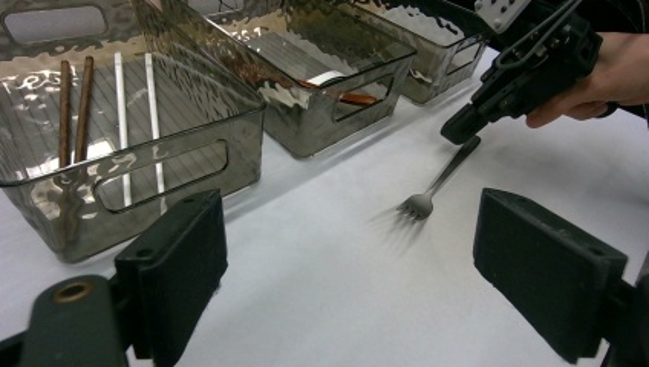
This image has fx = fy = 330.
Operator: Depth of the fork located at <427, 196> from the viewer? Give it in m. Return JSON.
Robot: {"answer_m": 0.289}
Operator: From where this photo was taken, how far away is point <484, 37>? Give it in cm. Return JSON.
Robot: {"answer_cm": 42.7}
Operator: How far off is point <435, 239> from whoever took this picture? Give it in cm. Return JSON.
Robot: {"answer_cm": 27.3}
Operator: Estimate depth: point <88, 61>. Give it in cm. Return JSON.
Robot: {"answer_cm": 35.8}
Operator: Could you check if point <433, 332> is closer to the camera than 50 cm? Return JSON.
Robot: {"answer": true}
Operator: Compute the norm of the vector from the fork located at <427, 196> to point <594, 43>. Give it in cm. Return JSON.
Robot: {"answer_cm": 17.2}
